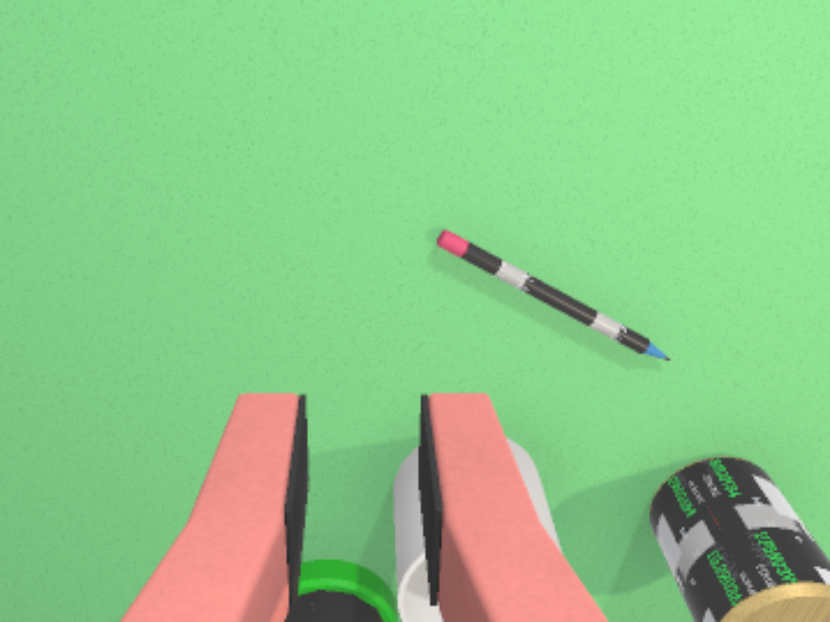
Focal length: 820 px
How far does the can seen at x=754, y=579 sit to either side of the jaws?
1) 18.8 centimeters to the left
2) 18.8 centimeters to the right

2)

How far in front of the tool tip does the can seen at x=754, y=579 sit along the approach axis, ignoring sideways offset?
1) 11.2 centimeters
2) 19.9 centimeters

2)

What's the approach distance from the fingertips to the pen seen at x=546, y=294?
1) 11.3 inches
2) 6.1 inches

1)

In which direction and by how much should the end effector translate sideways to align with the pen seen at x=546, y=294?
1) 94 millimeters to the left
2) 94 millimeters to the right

2)

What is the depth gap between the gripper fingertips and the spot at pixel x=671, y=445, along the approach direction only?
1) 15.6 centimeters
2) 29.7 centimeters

2)

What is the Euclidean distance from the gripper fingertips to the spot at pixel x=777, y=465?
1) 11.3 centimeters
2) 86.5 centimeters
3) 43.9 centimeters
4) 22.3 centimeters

3)

